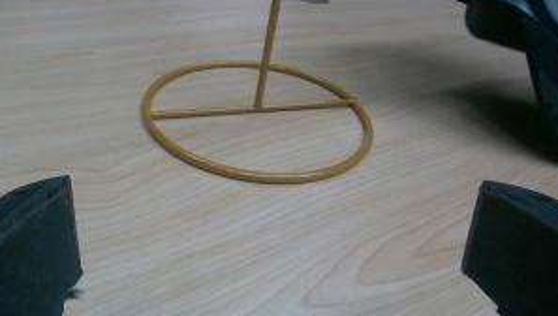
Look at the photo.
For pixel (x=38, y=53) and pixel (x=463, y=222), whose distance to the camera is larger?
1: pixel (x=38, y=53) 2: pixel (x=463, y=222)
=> 1
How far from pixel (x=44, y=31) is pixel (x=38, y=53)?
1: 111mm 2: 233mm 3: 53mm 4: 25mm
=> 3
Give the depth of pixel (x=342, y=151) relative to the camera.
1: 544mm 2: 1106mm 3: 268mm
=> 3
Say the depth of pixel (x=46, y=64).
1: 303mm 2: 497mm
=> 1
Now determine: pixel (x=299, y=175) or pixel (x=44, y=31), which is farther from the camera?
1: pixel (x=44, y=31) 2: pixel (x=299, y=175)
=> 1
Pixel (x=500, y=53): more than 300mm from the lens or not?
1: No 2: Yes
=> 2
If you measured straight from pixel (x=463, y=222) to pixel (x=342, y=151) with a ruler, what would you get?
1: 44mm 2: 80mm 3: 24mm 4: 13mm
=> 2
